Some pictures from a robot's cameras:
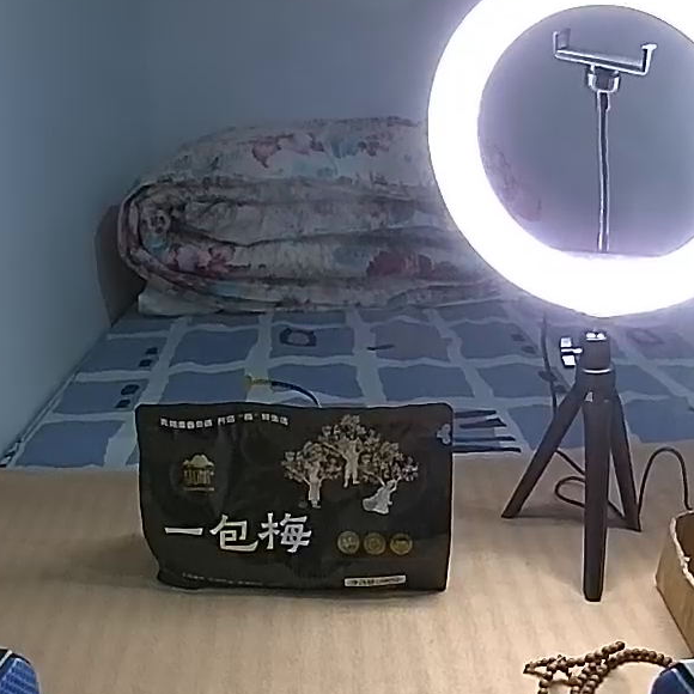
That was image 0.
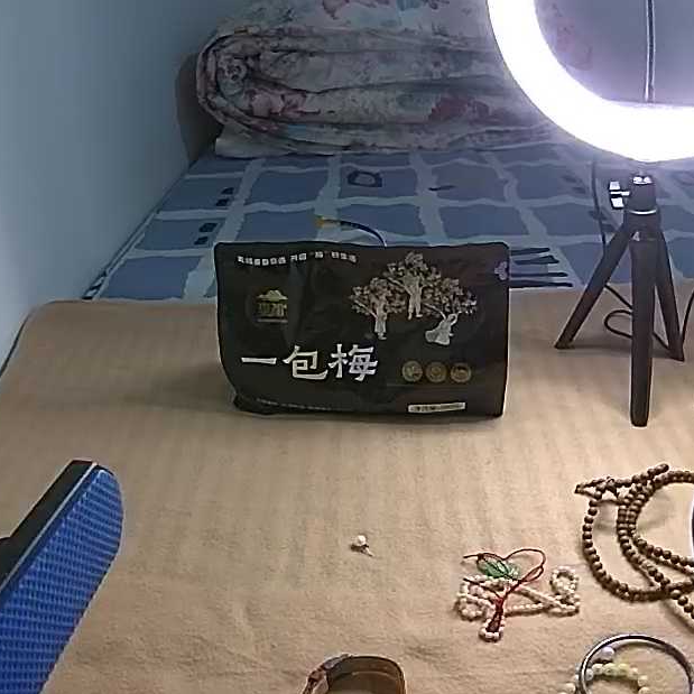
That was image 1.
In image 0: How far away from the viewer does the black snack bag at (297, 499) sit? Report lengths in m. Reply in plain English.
The black snack bag at (297, 499) is at a depth of 0.548 m.
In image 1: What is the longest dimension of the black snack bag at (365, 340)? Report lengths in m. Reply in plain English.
The length of the black snack bag at (365, 340) is about 0.235 m.
